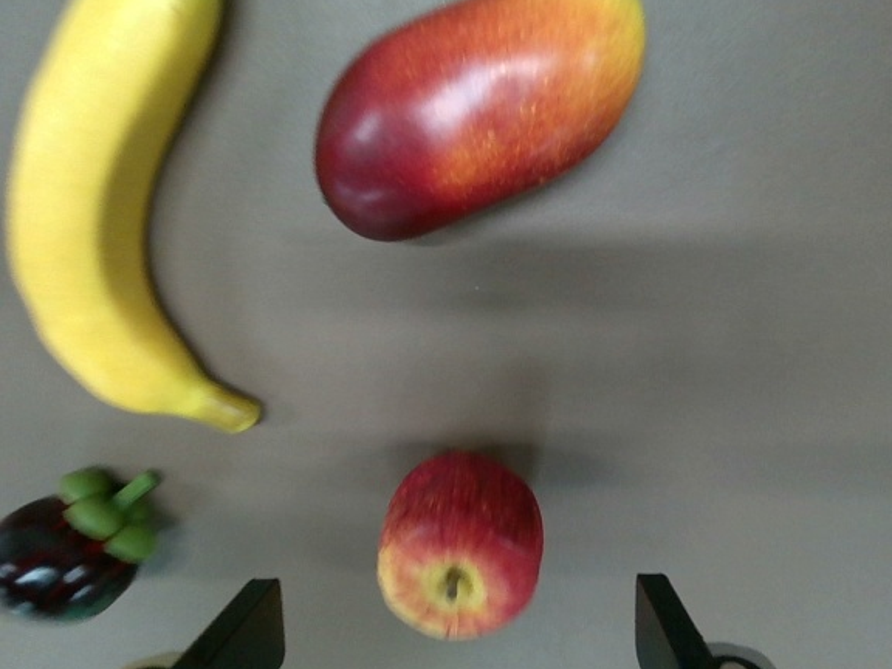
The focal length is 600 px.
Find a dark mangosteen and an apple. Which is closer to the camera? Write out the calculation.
Dark mangosteen: pixel (70, 542), depth ≈ 26.2 cm
Apple: pixel (460, 545), depth ≈ 23.2 cm
Comparison: 23.2 < 26.2
Closer to the camera: apple
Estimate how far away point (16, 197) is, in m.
0.212
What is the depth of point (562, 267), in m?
0.248
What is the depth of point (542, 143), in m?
0.183
